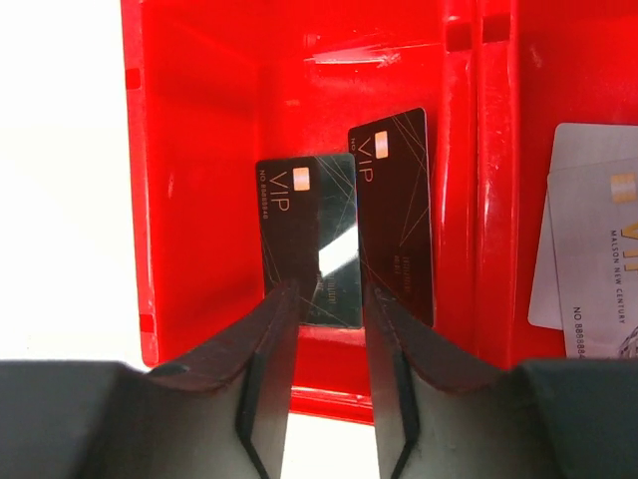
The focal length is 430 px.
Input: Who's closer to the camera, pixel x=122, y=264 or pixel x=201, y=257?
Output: Pixel x=201, y=257
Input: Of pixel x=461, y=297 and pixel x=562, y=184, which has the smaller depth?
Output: Pixel x=461, y=297
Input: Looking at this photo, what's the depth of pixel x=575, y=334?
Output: 17.8 cm
